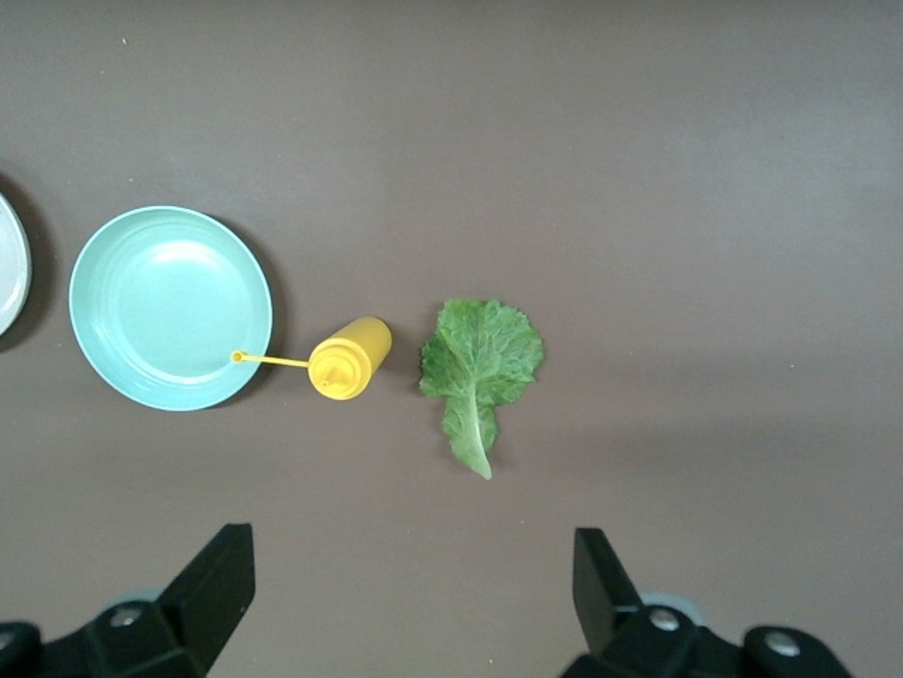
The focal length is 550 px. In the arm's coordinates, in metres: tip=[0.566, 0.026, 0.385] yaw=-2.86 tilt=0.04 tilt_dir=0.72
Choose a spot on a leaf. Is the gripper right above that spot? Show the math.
Leaf: pixel (481, 356)
Spot straight below the gripper: (454, 352)
Offset right in the picture ≈ 0.026 m
Offset up in the picture ≈ -0.003 m
Picture right, in the arm's axes = (cos(yaw), sin(yaw)) = (cos(-2.86), sin(-2.86)) = (-0.961, -0.278)
Picture up, in the arm's axes = (-sin(yaw), cos(yaw)) = (0.278, -0.961)
Move = offset right × picture right + offset up × picture up = 0.026 × (-0.961, -0.278) + (-0.003) × (0.278, -0.961) = (-0.026, -0.004) m
Goal = tip + move = (0.566, 0.026) + (-0.026, -0.004) = (0.540, 0.022) m
Distance to move = √((-0.026)² + (-0.004)²) = 0.026 m
Lined up (within 0.02 m)? 0.026 ≥ 0.02, so no
